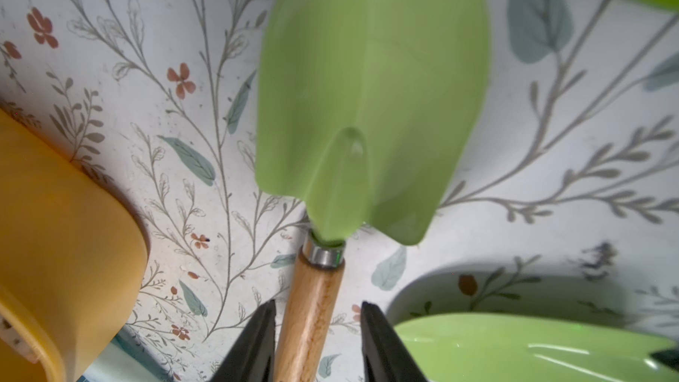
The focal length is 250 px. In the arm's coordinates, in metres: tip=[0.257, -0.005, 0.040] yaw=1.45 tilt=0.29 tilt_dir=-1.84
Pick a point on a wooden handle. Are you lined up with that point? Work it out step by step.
Wooden handle: at (315, 283)
Where the gripper would land: (336, 273)
Offset right in the picture ≈ -0.009 m
Offset up in the picture ≈ -0.004 m
Picture right, in the arm's axes = (cos(yaw), sin(yaw)) = (cos(1.45), sin(1.45)) = (0.121, 0.993)
Picture up, in the arm's axes = (-sin(yaw), cos(yaw)) = (-0.993, 0.121)
Move = offset right × picture right + offset up × picture up = -0.009 × (0.121, 0.993) + (-0.004) × (-0.993, 0.121) = (0.003, -0.009) m
Goal = tip + move = (0.257, -0.005) + (0.003, -0.009) = (0.260, -0.014) m
Distance to move = √(0.003² + (-0.009)²) = 0.009 m
Lined up (within 0.02 m)? 0.009 < 0.02, so yes
